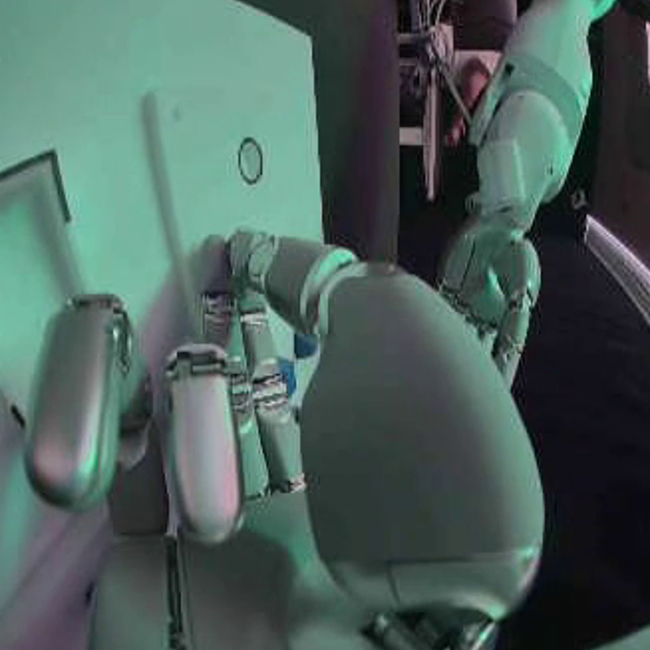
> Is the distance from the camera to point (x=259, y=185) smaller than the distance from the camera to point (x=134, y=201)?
no
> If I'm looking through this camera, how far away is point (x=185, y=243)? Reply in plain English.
The camera sees point (x=185, y=243) at a depth of 11.3 centimetres.
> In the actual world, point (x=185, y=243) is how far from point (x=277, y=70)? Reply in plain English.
As the crow flies, point (x=185, y=243) to point (x=277, y=70) is 12.3 centimetres.
